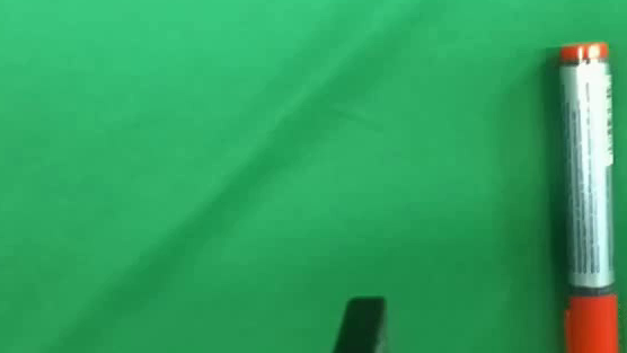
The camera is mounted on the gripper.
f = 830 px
Input: Quick sanity check: the surface at (352, 137) more than 70 cm out from the camera? Return a boolean.
Output: false
Input: What is the distance between the camera and the surface at (204, 203)? In centimetres, please. Just the number.
Output: 31.6
Input: Depth of the surface at (78, 50) from the viewer? In centimetres, please. Just the number.
Output: 31.4
Input: What's the distance from my viewpoint to the surface at (328, 132)? In centimetres, please. Just the number.
Output: 30.9
Input: What distance is the surface at (246, 232) from the camera at? In centimetres, please. Just the number.
Output: 31.6
Input: Estimate how far from the lens the surface at (123, 134) is. In centimetres, please. Just the number.
Output: 31.6
Input: Work out how far the surface at (583, 266) is from the camera's viewpoint. In centimetres, please. Just the number.
Output: 29.1
